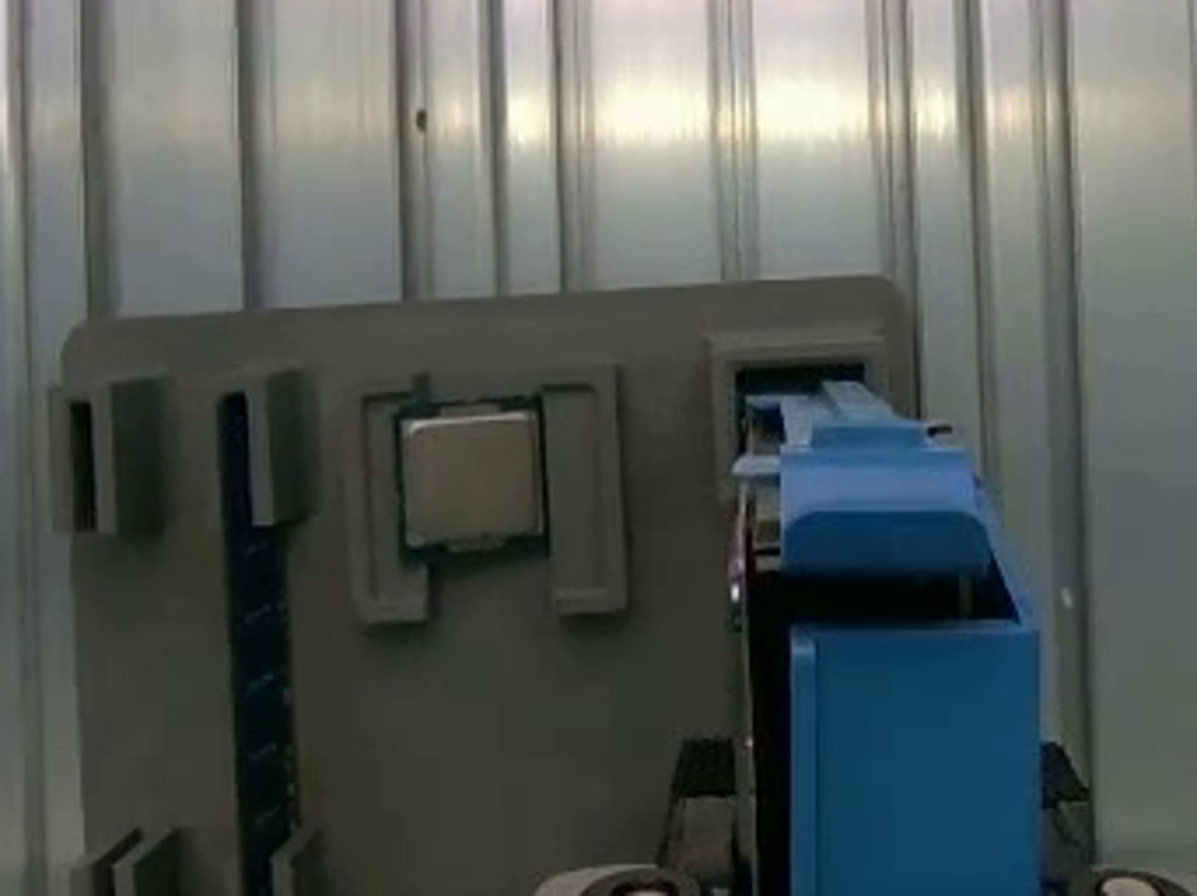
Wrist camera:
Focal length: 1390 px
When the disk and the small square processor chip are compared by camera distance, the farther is the small square processor chip.
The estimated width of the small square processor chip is 32 mm.
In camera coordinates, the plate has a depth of 336 mm.
